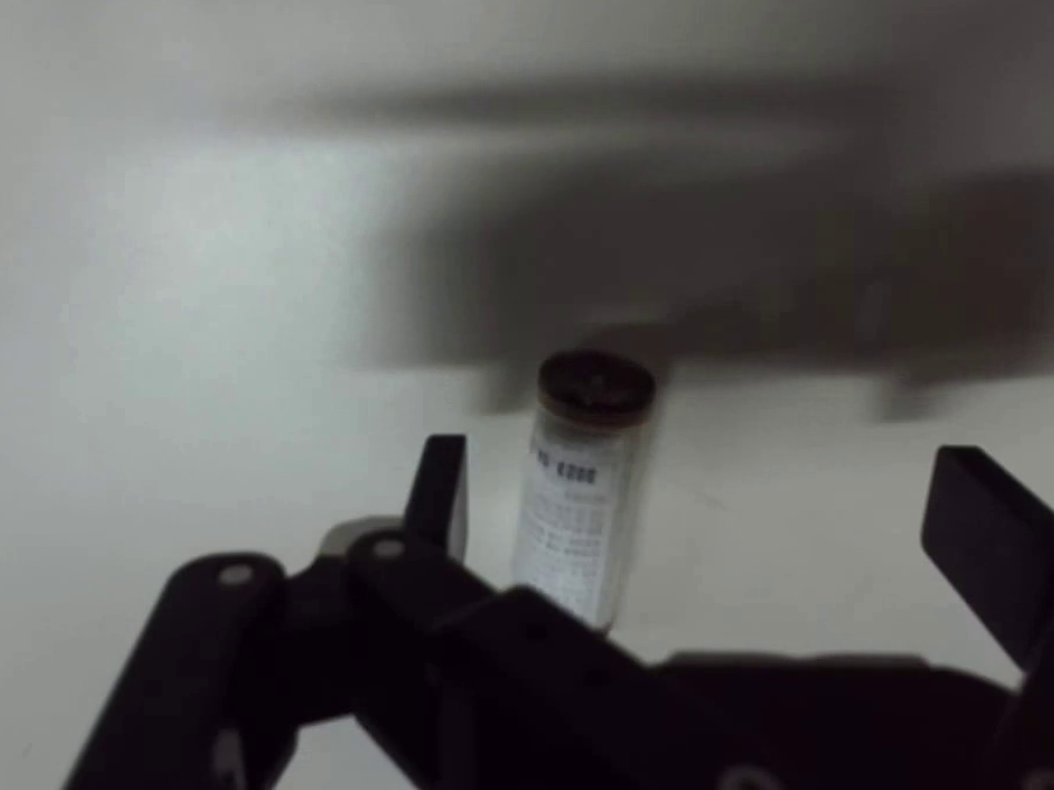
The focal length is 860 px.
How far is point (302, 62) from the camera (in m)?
0.158
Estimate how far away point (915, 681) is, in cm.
9.4
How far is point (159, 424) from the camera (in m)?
0.189
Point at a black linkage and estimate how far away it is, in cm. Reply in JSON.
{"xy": [547, 662], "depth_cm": 8.7}
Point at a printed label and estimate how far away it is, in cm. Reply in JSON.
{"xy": [563, 532], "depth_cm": 17.9}
